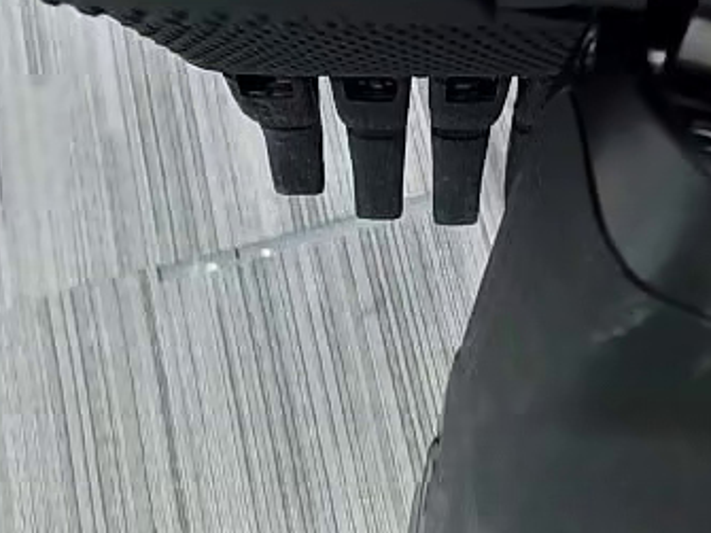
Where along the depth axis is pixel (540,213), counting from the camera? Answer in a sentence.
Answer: It's 2.5 inches away.
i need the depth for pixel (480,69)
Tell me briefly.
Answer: About 3.2 inches.
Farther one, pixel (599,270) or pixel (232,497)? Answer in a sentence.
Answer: Pixel (232,497) is more distant.
